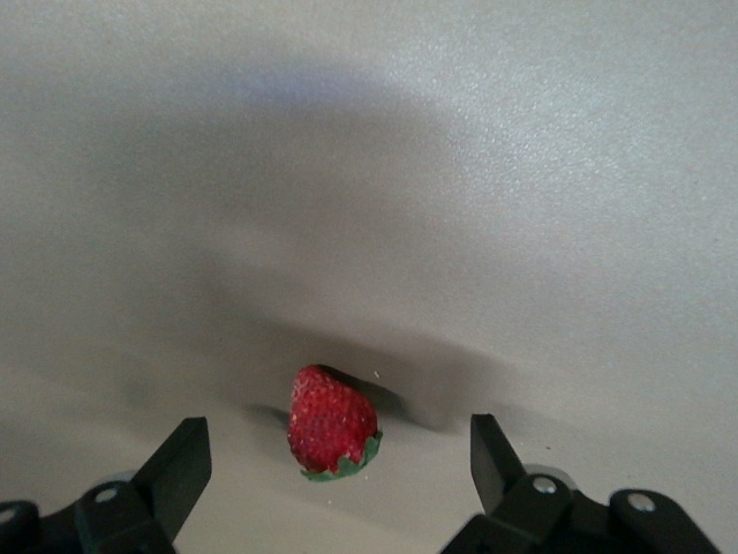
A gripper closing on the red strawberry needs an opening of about 0.028 metres.
